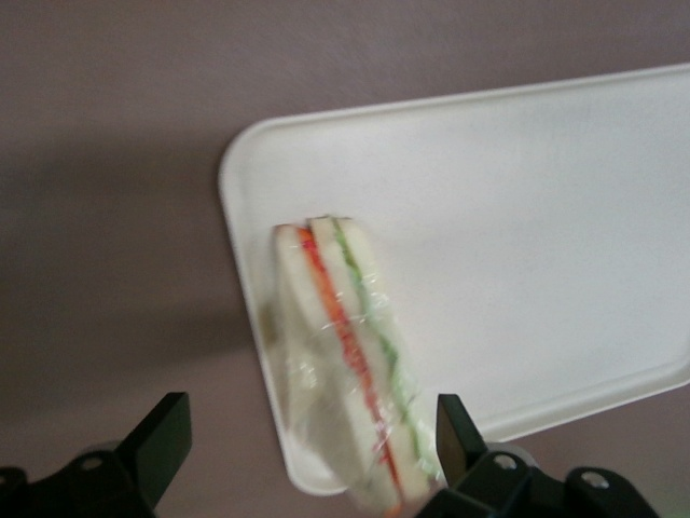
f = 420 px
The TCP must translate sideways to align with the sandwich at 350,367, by 1.4cm right.
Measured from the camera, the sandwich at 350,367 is 20.6cm away.
